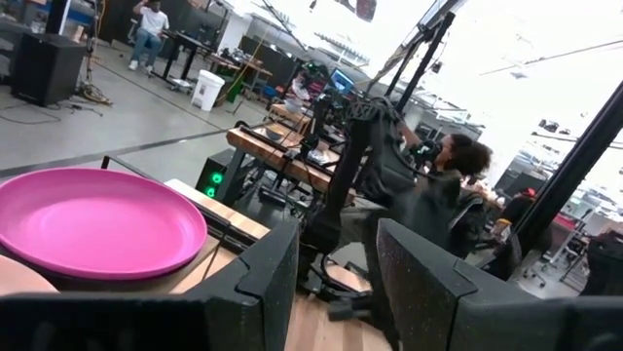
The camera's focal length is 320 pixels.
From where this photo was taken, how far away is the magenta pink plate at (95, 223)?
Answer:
0.336 metres
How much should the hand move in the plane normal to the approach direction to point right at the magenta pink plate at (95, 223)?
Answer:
left 0.246 metres, down 0.106 metres
